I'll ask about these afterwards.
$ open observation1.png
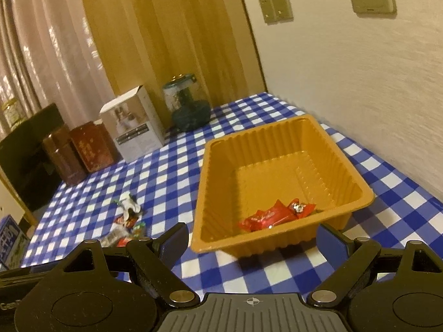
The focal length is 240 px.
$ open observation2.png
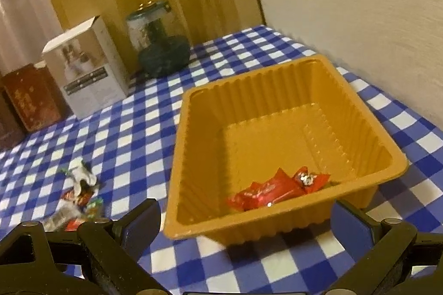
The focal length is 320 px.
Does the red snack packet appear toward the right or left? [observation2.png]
Right.
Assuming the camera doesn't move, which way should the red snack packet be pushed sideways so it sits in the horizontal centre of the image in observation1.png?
Left.
